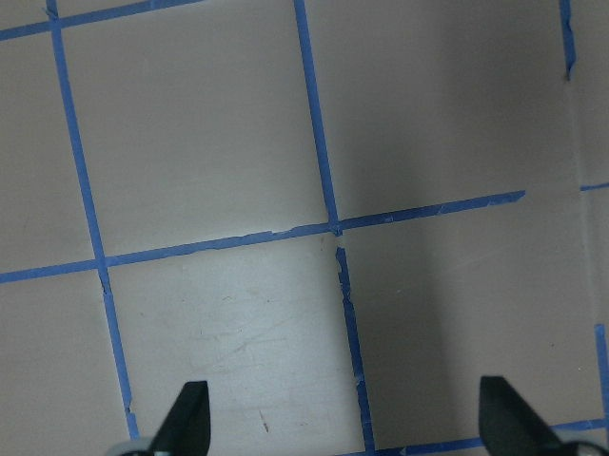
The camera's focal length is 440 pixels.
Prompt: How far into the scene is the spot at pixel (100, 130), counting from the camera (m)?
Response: The distance between the lens and the spot at pixel (100, 130) is 0.438 m.

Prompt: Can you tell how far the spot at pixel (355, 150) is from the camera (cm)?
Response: The spot at pixel (355, 150) lies at roughly 43.0 cm from the camera.

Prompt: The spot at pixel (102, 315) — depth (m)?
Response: The spot at pixel (102, 315) has a depth from the camera of 0.453 m.

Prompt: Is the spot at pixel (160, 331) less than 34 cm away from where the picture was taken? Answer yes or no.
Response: No

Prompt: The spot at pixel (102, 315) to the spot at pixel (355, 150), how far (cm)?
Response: The Euclidean distance from the spot at pixel (102, 315) to the spot at pixel (355, 150) measures 30.7 cm.

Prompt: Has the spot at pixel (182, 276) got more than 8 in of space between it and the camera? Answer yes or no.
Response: Yes

